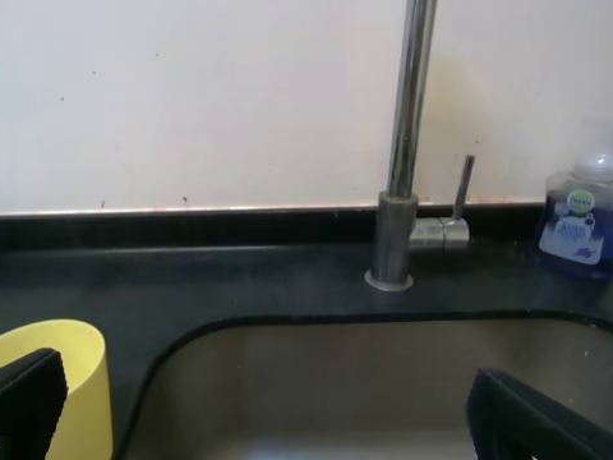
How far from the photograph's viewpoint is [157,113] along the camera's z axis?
439mm

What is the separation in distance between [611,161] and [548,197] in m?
0.063

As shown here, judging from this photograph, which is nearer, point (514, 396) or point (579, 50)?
point (514, 396)

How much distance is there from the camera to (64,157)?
0.444 m

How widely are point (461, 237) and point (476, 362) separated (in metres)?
0.114

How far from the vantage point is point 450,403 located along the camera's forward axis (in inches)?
13.54

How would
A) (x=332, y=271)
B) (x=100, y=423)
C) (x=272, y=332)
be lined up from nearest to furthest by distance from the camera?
(x=100, y=423), (x=272, y=332), (x=332, y=271)

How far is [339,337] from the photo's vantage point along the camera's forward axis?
0.368 m

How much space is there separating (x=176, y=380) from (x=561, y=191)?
428mm

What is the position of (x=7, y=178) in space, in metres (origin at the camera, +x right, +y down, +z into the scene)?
(-0.341, -0.059, 0.444)

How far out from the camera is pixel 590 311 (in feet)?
1.315

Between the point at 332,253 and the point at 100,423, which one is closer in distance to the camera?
the point at 100,423

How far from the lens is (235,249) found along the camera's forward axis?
1.596 feet

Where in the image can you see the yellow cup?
(87,406)

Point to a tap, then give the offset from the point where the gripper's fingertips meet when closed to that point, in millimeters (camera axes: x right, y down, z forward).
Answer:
[409, 141], offset (99, -114, 283)

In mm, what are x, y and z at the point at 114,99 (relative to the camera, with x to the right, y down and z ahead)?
(-205, -140, 428)

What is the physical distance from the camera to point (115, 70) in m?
0.418

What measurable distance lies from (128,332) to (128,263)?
0.414ft

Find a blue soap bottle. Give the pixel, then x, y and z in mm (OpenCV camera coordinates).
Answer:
(585, 219), at (284, -11, 455)

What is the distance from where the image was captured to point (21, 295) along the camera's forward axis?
1.273ft
